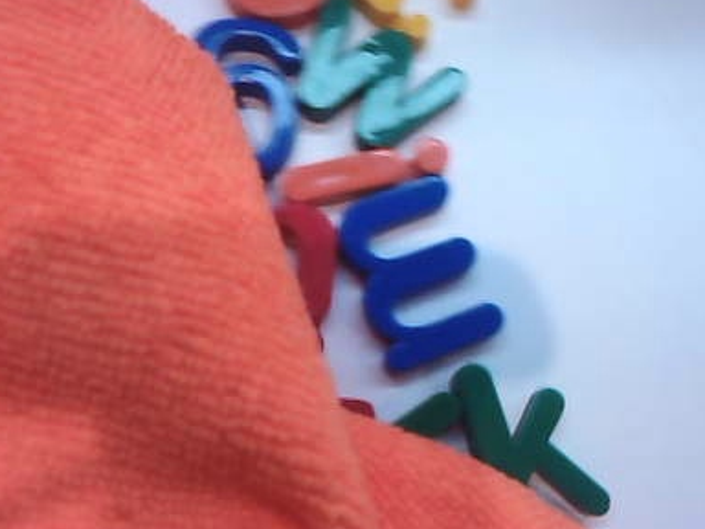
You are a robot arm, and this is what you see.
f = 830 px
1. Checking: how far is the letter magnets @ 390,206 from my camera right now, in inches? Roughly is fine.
6
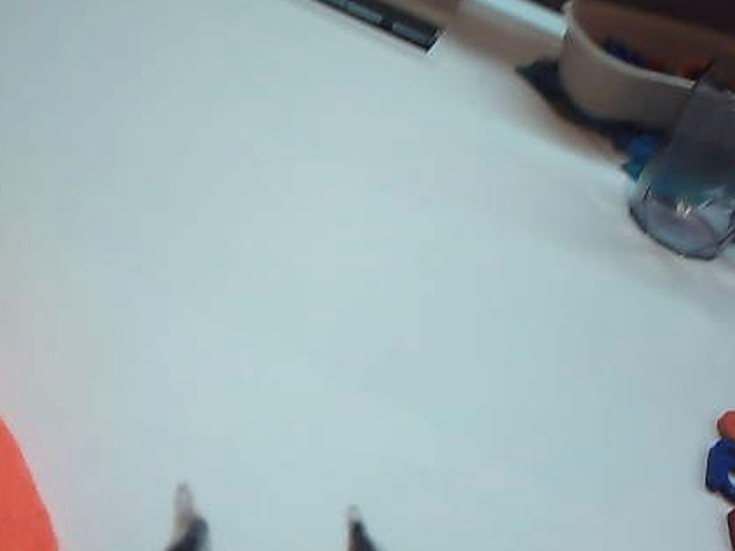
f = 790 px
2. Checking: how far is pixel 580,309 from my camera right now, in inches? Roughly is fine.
14
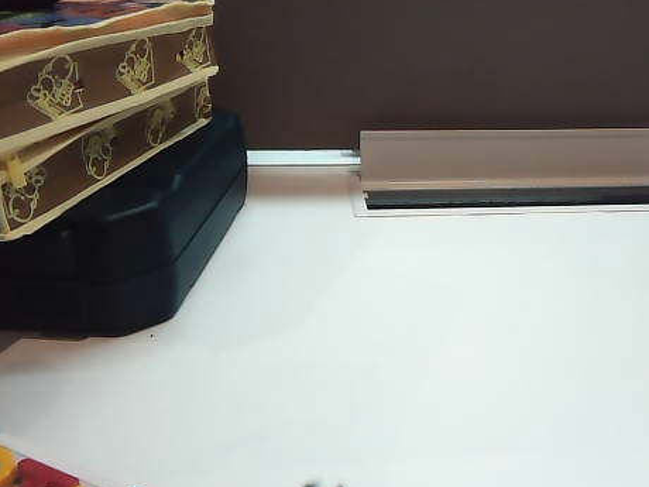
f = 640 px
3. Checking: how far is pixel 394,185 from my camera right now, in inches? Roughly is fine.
28
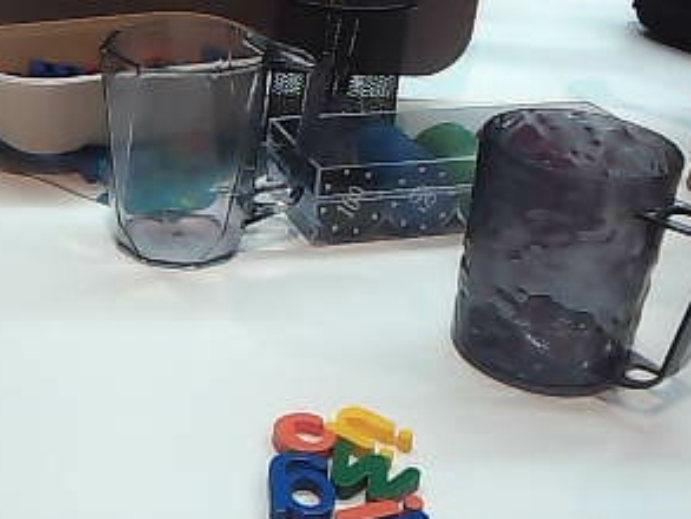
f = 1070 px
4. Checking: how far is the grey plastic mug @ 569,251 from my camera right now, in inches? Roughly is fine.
17
